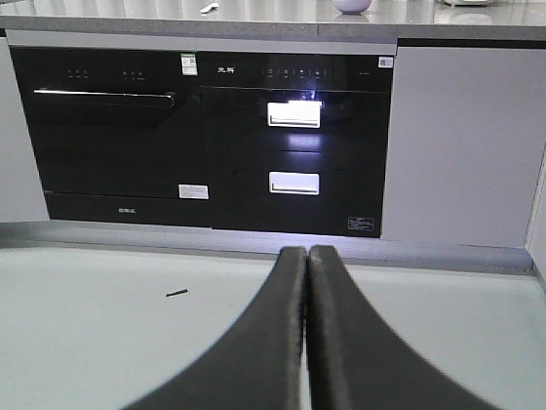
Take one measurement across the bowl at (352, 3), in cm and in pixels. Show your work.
True size ~ 11.4 cm
Edges: (333, 3), (370, 3)
Size in the image = 370 - 333 = 37 px
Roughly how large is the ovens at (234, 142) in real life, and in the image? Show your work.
True size ~ 116.2 cm
Edges: (31, 138), (386, 145)
Size in the image = sqrt((386 - 31)**2 + (145 - 138)**2) = 355 px
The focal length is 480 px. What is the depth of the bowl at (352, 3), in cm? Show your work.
Depth = focal length * true size / size in the image = 480 * 11.4 / 37 = 147.9 cm
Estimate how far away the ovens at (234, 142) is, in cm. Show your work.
Depth = focal length * true size / size in the image = 480 * 116.2 / 355 = 157.1 cm
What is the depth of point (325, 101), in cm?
147.0
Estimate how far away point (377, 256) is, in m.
1.696
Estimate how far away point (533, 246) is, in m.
1.528
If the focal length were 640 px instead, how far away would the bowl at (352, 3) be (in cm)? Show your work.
Depth = focal length * true size / size in the image = 640 * 11.4 / 37 = 197.2 cm
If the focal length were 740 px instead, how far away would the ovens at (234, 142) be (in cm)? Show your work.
Depth = focal length * true size / size in the image = 740 * 116.2 / 355 = 242.2 cm
